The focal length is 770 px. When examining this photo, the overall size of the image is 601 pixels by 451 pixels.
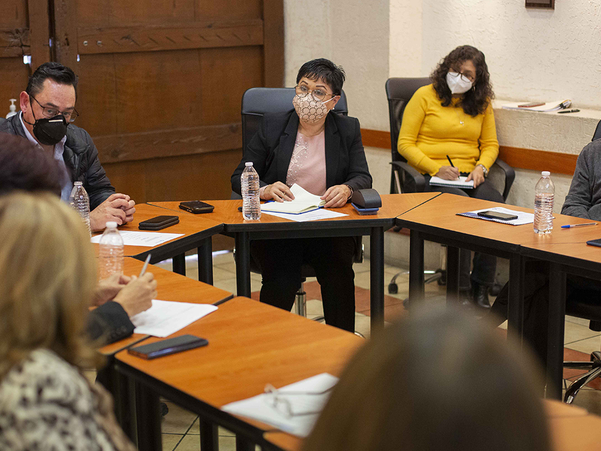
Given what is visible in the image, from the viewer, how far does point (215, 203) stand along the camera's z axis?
3.32 m

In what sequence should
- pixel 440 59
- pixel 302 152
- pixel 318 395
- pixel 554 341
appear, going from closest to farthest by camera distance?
pixel 318 395 → pixel 554 341 → pixel 302 152 → pixel 440 59

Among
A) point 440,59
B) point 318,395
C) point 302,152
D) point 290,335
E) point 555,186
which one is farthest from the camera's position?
point 440,59

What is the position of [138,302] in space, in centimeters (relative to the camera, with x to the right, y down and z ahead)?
(-40, 19, 193)

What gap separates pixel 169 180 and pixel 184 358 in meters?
3.30

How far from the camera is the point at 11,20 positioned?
4.20 metres

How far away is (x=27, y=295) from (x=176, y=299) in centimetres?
100

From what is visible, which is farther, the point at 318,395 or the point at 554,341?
the point at 554,341

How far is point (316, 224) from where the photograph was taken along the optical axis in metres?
2.95

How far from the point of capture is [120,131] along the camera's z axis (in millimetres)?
4666

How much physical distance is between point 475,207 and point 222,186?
2.31m

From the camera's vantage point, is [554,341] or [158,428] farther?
[554,341]

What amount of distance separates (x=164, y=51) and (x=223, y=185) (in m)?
0.95

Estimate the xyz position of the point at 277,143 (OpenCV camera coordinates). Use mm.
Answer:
(-105, -368, 3458)

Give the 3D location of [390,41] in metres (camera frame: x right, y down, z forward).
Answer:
(0.55, -1.14, 4.80)

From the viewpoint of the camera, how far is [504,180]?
4.48 meters

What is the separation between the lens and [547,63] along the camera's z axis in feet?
14.7

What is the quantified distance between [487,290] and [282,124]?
157 cm

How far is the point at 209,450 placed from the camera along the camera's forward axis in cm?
223

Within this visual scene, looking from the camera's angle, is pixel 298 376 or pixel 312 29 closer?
pixel 298 376

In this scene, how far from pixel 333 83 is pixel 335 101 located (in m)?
0.08

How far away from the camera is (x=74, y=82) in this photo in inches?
118

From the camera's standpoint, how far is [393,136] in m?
4.34
